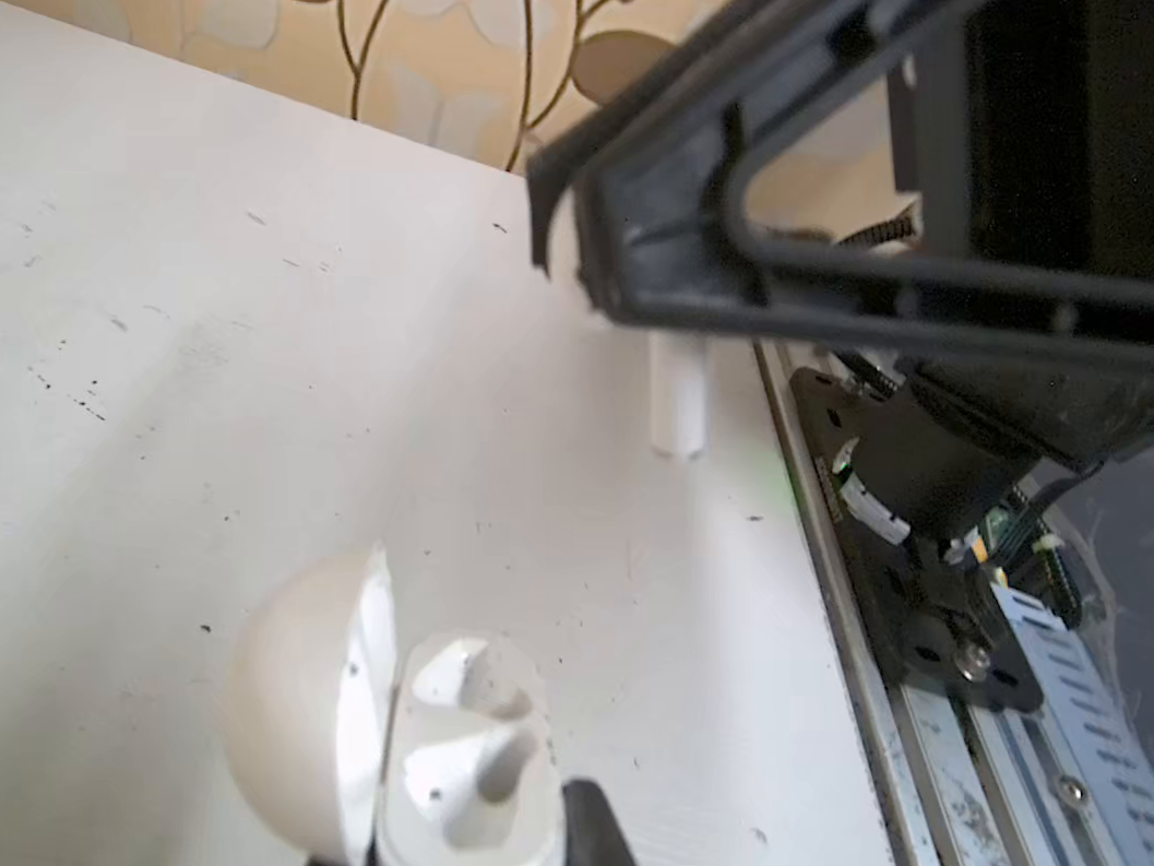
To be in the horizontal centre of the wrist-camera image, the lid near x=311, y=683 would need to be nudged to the right.
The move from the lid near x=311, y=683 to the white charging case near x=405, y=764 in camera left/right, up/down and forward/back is 10 mm right, 9 mm down and 0 mm forward.
